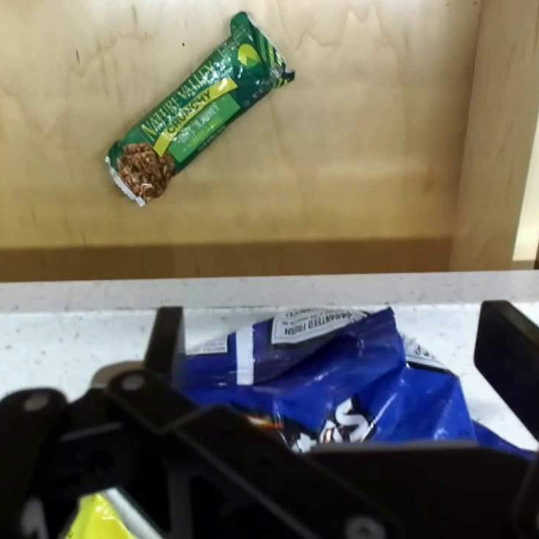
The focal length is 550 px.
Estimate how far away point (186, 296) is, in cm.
26.6
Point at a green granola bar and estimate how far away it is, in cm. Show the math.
Pixel: (201, 112)
Endpoints: (113, 180), (270, 40)
Apparent size = sqrt((270 - 113)^2 + (180 - 40)^2) = 210 px
Actual size: about 13.6 cm
Distance = focal length * actual size / apparent size = 550 * 13.6 / 210 = 35.6 cm
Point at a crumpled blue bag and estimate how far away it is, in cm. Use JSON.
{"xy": [329, 382], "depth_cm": 22.1}
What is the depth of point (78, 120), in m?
0.375
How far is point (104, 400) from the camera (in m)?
0.113
